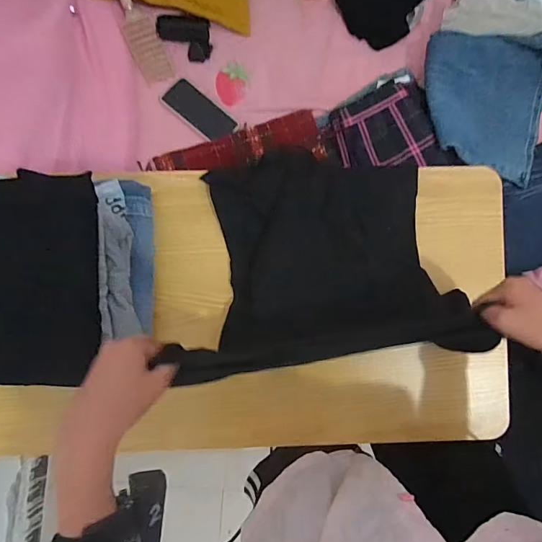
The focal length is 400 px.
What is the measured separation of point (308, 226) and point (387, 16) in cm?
63.8

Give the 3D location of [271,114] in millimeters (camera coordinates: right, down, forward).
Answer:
(11, -343, 928)

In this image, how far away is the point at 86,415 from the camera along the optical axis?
0.353m

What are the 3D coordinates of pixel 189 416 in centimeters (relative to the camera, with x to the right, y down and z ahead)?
(-11.0, 21.0, 57.1)

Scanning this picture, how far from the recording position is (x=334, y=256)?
0.548 meters

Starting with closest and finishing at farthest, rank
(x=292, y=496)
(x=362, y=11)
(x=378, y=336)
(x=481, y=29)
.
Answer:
(x=292, y=496)
(x=378, y=336)
(x=481, y=29)
(x=362, y=11)

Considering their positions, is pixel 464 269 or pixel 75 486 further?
pixel 464 269

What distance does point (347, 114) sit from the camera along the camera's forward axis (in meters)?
0.822

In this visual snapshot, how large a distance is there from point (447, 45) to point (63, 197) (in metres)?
0.758

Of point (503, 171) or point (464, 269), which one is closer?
point (464, 269)

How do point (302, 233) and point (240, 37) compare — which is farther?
point (240, 37)

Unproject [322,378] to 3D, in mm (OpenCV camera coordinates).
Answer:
(78, 157, 557)

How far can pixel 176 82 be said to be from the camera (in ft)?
3.128

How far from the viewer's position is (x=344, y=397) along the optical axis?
0.552m

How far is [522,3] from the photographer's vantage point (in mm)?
774

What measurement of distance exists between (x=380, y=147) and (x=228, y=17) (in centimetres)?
44.7

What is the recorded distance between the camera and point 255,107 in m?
0.931

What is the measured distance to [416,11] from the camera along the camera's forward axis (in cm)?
89.9

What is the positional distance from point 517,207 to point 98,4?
3.116 ft

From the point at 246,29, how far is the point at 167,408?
820 mm

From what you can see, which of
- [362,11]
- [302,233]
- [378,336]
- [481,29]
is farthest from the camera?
[362,11]

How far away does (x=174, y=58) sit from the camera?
94.3cm

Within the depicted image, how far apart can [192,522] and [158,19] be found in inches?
37.75
